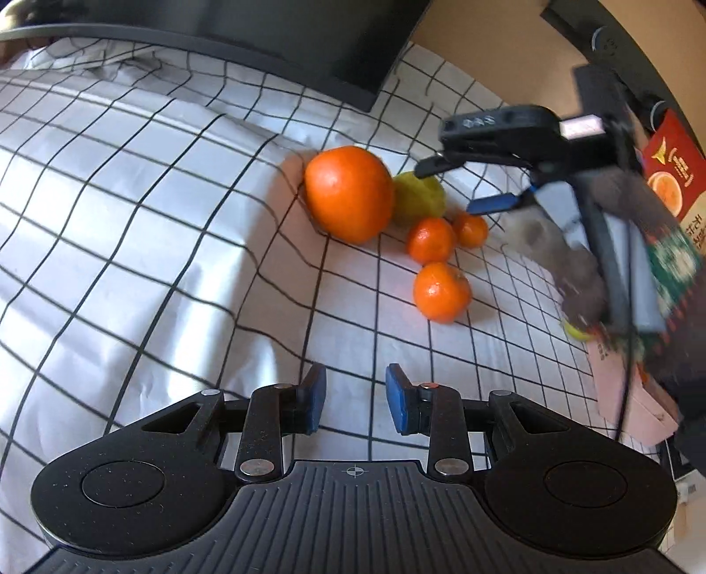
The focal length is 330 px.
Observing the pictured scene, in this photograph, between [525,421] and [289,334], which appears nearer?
[525,421]

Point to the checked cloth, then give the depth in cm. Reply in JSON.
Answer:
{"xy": [133, 220], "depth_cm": 16.1}

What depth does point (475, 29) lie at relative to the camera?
290mm

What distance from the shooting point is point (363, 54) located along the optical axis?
0.732 feet

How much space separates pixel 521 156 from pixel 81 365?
0.979 ft

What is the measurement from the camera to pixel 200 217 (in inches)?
7.02

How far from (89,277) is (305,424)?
14.8cm

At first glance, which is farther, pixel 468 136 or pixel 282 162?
pixel 282 162

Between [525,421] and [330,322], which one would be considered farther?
[330,322]

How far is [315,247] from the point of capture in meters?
0.255

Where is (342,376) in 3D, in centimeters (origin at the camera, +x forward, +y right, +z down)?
(19.7, -0.7, 5.2)

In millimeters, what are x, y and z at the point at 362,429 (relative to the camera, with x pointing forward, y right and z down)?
(180, 5, 80)

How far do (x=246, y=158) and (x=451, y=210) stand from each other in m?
0.244

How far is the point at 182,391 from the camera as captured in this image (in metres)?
0.138

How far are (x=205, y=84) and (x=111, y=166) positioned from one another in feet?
0.682

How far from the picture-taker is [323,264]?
25.0 centimetres

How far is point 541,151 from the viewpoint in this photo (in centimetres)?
18.8

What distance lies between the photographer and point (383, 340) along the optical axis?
0.230 metres
